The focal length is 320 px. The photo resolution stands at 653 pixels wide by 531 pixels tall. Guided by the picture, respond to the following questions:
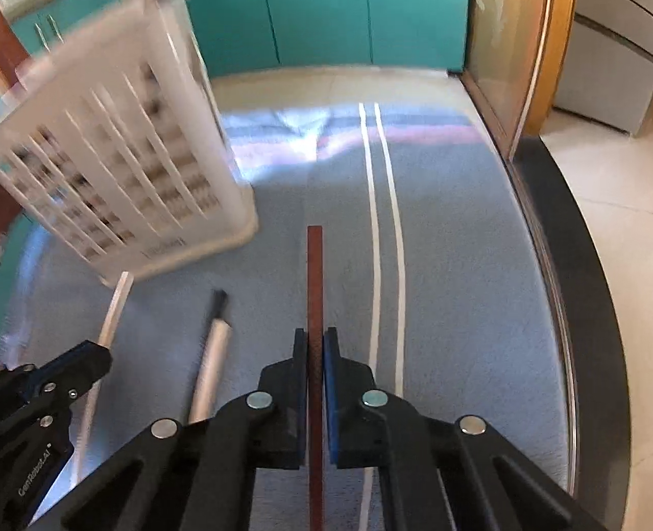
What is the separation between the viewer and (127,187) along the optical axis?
0.467 ft

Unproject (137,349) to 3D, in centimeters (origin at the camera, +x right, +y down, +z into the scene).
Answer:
(-11.8, 5.4, 16.7)

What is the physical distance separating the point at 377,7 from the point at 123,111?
51.67 inches

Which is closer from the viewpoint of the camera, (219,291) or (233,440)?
(233,440)

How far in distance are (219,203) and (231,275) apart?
0.045 meters

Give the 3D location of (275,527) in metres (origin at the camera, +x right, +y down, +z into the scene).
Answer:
(-0.022, 0.121, 0.106)

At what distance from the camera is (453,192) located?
18.8cm

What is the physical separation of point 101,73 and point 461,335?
20.6 cm

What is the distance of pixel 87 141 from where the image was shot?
111 mm

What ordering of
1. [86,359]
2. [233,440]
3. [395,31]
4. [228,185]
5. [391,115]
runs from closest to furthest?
[233,440]
[86,359]
[228,185]
[391,115]
[395,31]

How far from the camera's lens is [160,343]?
16.9 centimetres

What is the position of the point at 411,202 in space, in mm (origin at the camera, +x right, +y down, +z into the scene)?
(53, -39, 189)

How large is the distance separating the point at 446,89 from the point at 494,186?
122.8cm

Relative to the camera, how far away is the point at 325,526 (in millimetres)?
105

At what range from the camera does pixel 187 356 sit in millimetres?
162

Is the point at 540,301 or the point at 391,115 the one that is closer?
the point at 540,301

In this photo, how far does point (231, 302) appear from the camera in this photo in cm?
17.7

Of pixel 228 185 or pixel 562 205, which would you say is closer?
pixel 228 185

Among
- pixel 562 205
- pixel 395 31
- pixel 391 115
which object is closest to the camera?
pixel 391 115

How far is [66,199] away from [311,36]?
135.2cm

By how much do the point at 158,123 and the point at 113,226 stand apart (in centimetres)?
7.7

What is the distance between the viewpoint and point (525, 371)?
12.3cm

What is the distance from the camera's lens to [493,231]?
168mm
